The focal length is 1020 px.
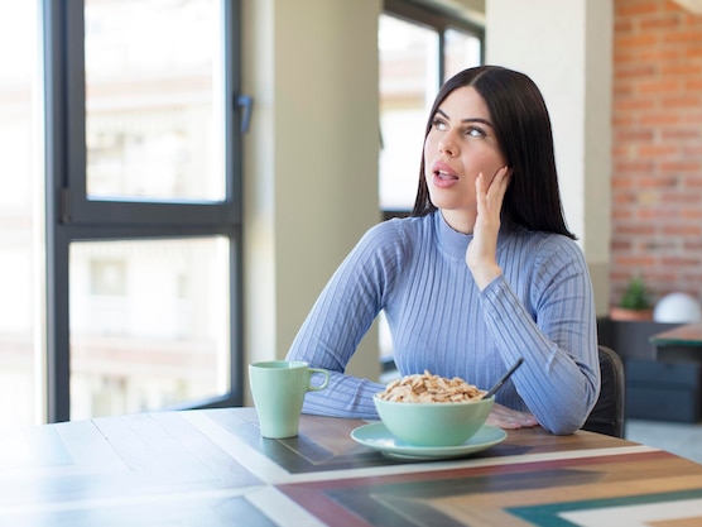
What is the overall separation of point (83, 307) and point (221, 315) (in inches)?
24.0

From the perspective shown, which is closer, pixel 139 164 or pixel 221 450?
pixel 221 450

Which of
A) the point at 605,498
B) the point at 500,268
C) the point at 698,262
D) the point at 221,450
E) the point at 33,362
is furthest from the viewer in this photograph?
the point at 698,262

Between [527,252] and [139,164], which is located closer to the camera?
[527,252]

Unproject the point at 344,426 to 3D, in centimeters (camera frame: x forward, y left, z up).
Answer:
(147, 1, -23)

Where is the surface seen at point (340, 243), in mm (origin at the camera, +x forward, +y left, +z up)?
(3684, 39, 73)

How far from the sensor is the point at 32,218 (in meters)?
2.74

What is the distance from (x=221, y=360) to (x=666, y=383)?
241cm

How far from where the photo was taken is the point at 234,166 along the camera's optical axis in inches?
132

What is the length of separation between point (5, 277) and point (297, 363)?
1532mm

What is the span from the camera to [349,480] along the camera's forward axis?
1156 mm

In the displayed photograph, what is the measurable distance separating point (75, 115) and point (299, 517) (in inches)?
77.2

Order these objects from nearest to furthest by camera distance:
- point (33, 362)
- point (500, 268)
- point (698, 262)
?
point (500, 268), point (33, 362), point (698, 262)

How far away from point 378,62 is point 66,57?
1.47m

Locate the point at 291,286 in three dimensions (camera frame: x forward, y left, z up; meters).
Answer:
(3.43, 0.20, -0.08)

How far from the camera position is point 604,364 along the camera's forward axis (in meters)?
1.65

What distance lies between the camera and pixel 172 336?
324cm

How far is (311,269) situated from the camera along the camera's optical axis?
3530 millimetres

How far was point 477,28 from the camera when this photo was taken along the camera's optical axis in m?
5.08

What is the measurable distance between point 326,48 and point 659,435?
2.30 m

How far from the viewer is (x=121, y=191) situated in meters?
2.98

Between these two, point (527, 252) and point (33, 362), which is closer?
point (527, 252)

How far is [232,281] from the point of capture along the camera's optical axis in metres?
3.38
